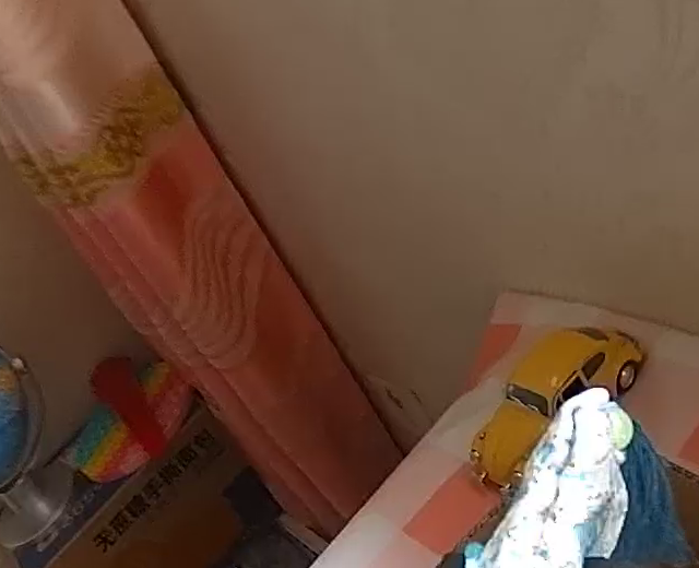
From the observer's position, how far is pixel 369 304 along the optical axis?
79.0cm

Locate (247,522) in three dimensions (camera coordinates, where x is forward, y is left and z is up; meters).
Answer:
(1.068, 0.146, -0.316)

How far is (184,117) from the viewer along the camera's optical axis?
784 mm

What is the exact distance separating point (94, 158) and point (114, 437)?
456 millimetres

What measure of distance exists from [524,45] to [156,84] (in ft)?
1.490

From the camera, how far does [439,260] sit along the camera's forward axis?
63.3 centimetres

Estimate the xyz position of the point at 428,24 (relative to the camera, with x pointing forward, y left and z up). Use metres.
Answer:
(0.454, -0.041, 0.150)

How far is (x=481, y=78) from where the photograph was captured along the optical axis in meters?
0.451

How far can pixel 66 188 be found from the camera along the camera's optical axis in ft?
2.432

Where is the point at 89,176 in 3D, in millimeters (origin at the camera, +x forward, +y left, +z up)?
(716, 240, 101)

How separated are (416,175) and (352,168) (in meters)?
0.081

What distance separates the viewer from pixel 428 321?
72.2 cm

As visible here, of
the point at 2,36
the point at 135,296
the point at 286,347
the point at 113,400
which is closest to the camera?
the point at 2,36

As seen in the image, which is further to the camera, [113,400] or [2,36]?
[113,400]

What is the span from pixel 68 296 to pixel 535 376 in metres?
0.878

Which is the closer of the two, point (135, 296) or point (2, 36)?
point (2, 36)

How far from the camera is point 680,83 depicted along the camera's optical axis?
0.343m

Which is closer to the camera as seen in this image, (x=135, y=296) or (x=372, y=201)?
(x=372, y=201)

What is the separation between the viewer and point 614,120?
393 mm

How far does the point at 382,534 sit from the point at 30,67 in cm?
50.2

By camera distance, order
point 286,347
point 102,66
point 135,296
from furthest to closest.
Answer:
point 286,347, point 135,296, point 102,66

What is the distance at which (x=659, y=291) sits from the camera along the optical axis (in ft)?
1.479

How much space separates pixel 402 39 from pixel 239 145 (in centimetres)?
33.0
